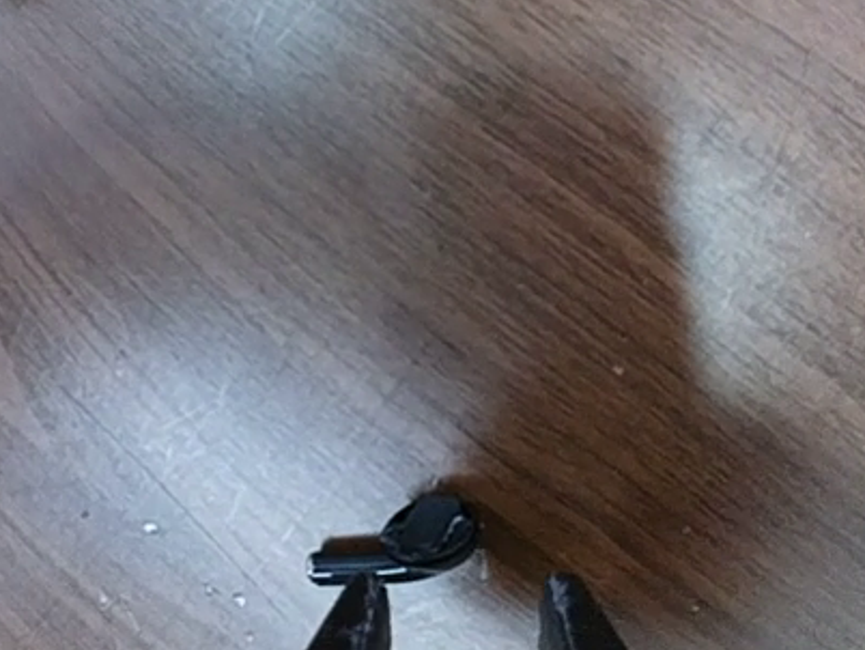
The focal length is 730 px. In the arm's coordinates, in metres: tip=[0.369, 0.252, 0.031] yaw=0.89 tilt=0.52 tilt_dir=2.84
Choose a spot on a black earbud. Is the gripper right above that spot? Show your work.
Black earbud: at (429, 537)
Where the gripper would land: (486, 563)
Gap right in the picture ≈ -0.008 m
Gap up in the picture ≈ 0.007 m
Picture right, in the arm's axes = (cos(yaw), sin(yaw)) = (cos(0.89), sin(0.89)) = (0.629, 0.777)
Picture up, in the arm's axes = (-sin(yaw), cos(yaw)) = (-0.777, 0.629)
Move = gap right × picture right + gap up × picture up = -0.008 × (0.629, 0.777) + 0.007 × (-0.777, 0.629) = (-0.010, -0.002) m
Goal = tip + move = (0.369, 0.252) + (-0.010, -0.002) = (0.359, 0.250) m
Length of the move = √((-0.010)² + (-0.002)²) = 0.010 m
Lined up (within 0.02 m)? 0.010 < 0.02, so yes
